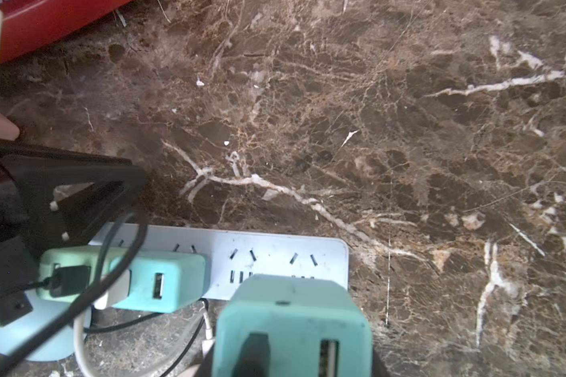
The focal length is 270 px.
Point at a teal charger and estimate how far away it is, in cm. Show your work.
Pixel: (314, 324)
Edge pixels: (215, 340), (372, 354)
Size in the image = √((372 - 215)² + (354 - 340)²) = 158 px
True size ≈ 4.0 cm
Depth = focal length · true size / size in the image = 270 · 4.0 / 158 = 6.8 cm
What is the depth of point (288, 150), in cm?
22.2
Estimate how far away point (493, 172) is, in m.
0.21
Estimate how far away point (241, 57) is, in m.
0.23
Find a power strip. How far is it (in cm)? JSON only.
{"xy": [242, 254], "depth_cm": 18.9}
